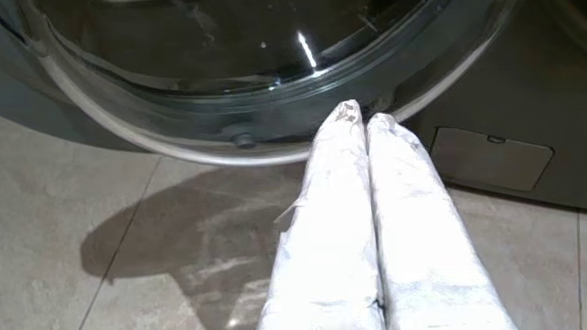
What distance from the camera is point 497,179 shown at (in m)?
0.88

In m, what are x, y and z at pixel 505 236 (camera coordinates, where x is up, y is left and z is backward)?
(-0.111, -0.324, -0.892)

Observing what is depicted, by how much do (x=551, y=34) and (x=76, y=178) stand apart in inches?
29.10

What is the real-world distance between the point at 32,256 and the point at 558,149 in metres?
0.78

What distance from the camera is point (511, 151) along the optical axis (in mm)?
824

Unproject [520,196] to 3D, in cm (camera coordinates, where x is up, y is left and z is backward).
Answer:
(-5.0, -35.0, -90.2)

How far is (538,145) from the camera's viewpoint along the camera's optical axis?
801 mm

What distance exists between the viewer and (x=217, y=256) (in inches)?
34.76

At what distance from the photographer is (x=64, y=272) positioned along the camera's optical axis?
874mm

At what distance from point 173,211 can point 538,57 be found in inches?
22.56

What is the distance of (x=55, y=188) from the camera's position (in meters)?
0.96

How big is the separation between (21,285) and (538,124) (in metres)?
0.76

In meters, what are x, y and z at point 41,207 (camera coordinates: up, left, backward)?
(-0.068, 0.400, -0.939)

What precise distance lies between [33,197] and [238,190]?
330 millimetres

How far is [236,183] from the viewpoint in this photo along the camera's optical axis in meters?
0.96

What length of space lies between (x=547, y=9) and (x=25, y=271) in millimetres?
787

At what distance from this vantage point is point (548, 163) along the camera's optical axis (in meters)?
0.83

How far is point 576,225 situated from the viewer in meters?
0.90
